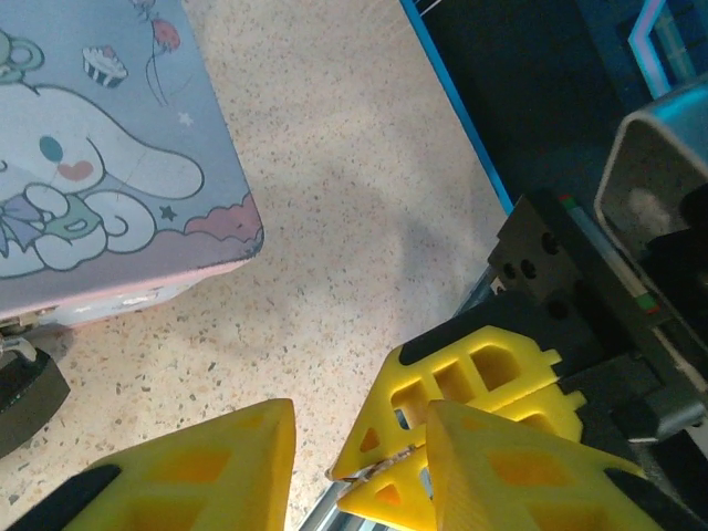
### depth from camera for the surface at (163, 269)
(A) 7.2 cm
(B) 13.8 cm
(B) 13.8 cm

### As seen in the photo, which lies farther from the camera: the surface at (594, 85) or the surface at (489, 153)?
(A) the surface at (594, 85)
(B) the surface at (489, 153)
(B) the surface at (489, 153)

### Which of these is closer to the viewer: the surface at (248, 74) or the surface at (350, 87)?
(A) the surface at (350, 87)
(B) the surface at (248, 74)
(B) the surface at (248, 74)

